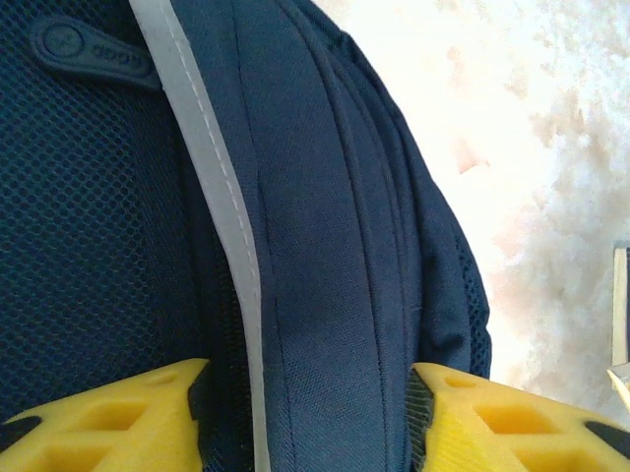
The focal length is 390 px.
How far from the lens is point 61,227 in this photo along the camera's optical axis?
0.264ft

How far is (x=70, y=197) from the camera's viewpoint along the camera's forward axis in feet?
0.267

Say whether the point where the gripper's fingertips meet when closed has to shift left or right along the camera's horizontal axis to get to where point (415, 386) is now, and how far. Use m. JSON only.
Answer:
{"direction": "right", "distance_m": 0.023}

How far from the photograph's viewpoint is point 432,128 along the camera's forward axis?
251 millimetres

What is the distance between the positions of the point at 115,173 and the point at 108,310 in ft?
0.099

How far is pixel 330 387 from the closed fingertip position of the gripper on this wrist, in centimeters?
1.0

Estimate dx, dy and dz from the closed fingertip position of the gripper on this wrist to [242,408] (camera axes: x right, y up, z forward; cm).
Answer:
(-1.7, -0.7, -0.1)

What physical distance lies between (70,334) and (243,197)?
4.6cm

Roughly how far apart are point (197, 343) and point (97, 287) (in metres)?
0.025

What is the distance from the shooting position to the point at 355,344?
0.106m

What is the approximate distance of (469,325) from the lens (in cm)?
15.3

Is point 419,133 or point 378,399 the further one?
point 419,133

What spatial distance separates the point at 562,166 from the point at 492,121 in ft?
0.284

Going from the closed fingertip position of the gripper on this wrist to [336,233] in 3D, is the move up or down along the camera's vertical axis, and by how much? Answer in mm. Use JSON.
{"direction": "up", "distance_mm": 36}

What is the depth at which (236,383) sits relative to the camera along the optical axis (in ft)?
0.303

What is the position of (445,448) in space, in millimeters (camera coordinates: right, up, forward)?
(25, -38, 69)

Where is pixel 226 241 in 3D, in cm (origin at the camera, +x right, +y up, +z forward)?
(-1.8, 0.0, 8.6)

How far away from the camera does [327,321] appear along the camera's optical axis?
103 millimetres

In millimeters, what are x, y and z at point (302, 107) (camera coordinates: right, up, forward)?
(-2, 35, 104)

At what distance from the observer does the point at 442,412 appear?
0.231ft

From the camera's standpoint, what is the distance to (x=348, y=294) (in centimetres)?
10.6

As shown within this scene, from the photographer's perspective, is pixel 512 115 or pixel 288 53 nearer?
pixel 288 53

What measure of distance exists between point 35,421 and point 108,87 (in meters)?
0.069

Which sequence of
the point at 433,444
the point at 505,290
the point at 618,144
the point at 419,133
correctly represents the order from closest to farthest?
the point at 433,444 → the point at 419,133 → the point at 505,290 → the point at 618,144

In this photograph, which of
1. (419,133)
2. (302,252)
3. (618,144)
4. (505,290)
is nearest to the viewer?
(302,252)

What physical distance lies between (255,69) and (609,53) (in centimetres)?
39.1

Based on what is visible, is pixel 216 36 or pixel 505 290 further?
pixel 505 290
